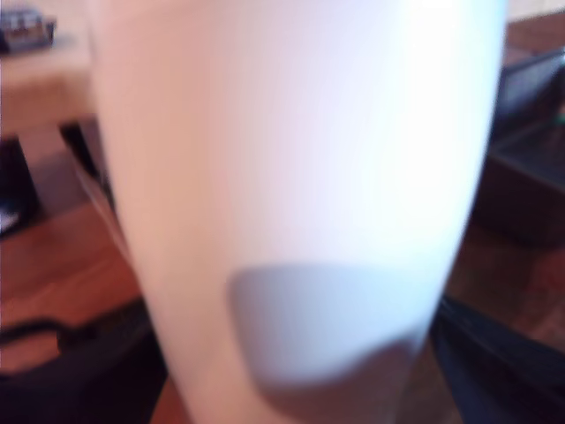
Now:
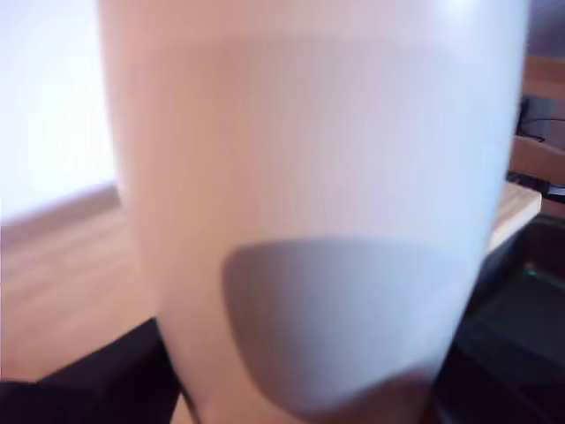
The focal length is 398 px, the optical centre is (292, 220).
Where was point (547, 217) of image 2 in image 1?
out of view
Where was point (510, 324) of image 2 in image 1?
[545, 168]
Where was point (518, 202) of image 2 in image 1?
out of view
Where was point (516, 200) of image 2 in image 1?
out of view
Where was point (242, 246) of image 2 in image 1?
moved
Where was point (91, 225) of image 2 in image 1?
out of view
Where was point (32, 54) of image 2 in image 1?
out of view
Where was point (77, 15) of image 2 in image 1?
out of view
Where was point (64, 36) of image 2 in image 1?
out of view
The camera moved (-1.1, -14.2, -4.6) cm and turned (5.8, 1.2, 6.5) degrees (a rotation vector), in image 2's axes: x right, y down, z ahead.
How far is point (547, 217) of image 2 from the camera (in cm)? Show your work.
In image 1: out of view, so can't triangulate
Depth by eye ~ 45.8 cm
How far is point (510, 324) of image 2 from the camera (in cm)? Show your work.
In image 1: (545, 168)
Lens distortion: small
Corrected for the turn = (545, 168) rotated by (-5.8, -1.2, -6.5) degrees = (526, 182)
Disparity in y = 182 - 324 = -142 px
Pixels from centre = 182 - 220 = -38 px
Depth = (focal length * move down - pixels from centre * move ahead) / disparity = (398 * (-14.2) - (-38) * (-4.6)) / (-142) = (-5651.6 - 174.8) / (-142) = -5826.4 / (-142) = 41.0 cm
